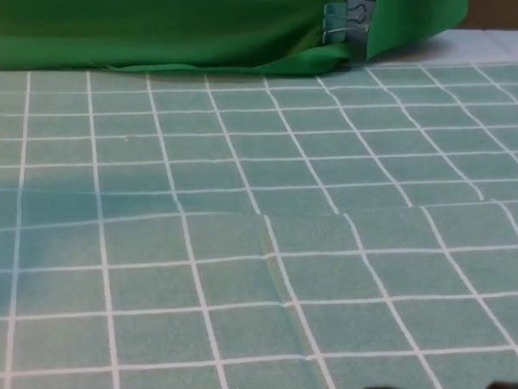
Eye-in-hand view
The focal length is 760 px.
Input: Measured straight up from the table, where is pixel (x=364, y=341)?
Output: 0.000 meters
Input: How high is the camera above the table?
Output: 0.246 meters
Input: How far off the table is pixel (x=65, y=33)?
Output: 0.028 meters
